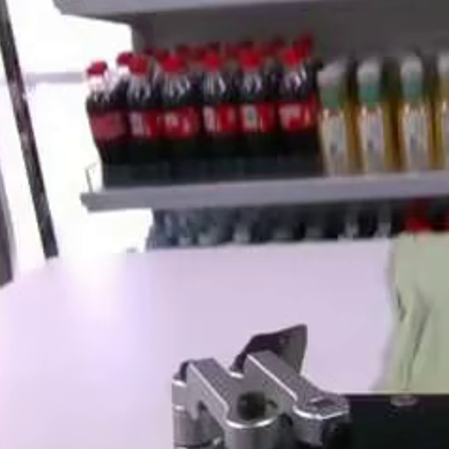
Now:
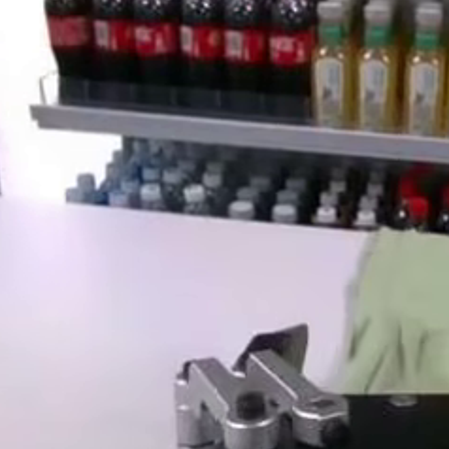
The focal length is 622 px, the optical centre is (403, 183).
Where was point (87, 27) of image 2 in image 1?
[123, 120]
